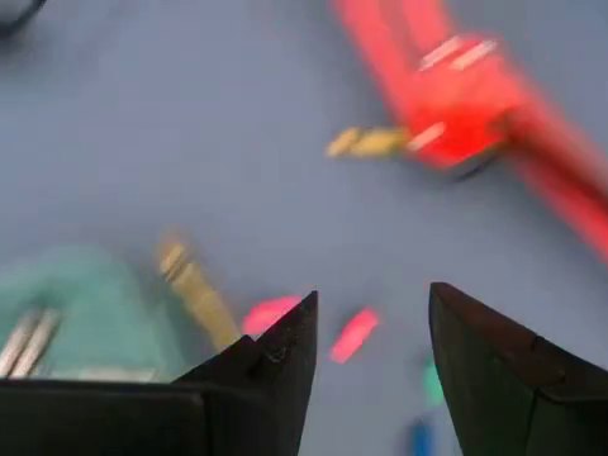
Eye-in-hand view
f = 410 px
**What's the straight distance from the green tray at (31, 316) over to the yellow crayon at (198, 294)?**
9.1 centimeters.

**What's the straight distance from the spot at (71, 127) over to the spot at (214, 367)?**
22.1 centimeters.

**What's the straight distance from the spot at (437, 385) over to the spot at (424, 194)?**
9.8 centimeters.

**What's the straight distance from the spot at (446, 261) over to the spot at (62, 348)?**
20.8 centimeters.

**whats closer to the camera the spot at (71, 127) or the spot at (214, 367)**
The spot at (214, 367).

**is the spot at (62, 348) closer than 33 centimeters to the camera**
Yes.

